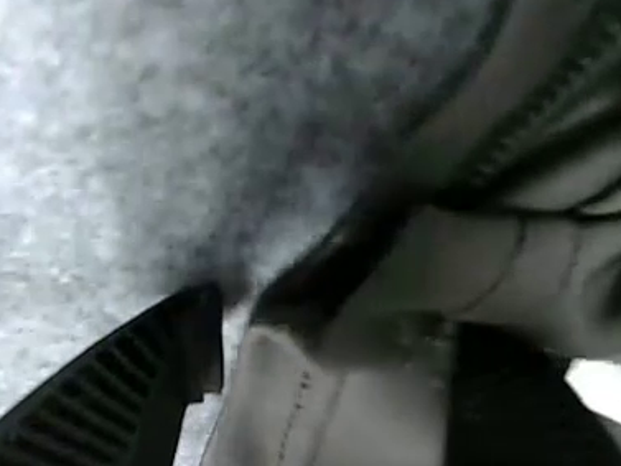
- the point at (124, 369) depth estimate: 4.1 inches
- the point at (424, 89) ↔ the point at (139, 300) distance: 2.2 inches
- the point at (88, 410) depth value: 3.8 inches
